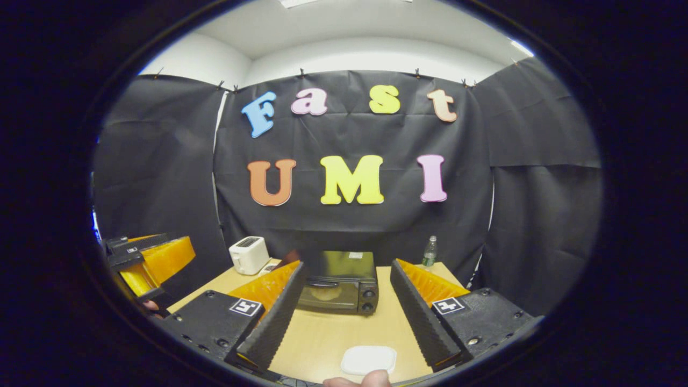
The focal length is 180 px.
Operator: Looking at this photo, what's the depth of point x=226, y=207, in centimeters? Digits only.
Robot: 87.4
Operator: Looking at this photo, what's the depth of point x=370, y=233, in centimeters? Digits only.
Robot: 94.1
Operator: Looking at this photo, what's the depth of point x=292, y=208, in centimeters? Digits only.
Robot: 95.6
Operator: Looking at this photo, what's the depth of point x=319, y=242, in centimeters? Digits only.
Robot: 95.9
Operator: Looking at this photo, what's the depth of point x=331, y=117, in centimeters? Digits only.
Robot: 92.4
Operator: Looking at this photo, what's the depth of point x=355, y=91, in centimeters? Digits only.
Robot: 90.8
